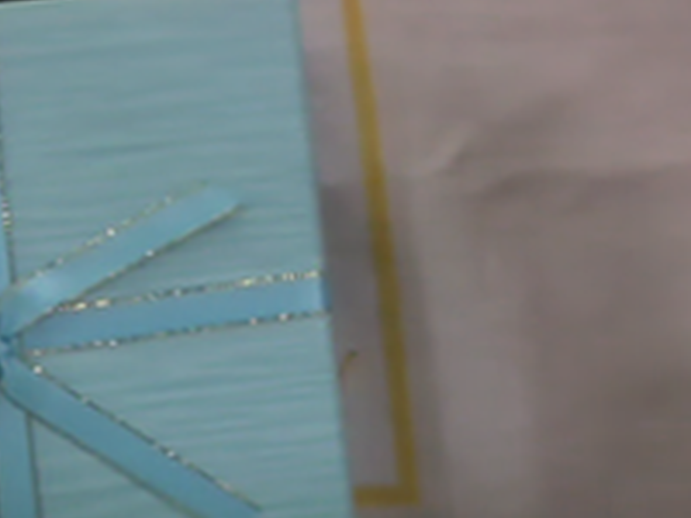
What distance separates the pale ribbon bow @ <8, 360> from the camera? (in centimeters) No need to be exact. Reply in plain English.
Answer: 34 centimetres.
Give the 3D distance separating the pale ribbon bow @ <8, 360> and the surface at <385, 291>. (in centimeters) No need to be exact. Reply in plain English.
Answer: Looks like 13 centimetres.
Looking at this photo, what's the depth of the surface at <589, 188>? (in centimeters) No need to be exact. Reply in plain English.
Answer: The camera is 45 centimetres from the surface at <589, 188>.
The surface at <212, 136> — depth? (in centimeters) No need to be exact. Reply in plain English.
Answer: Roughly 35 centimetres.
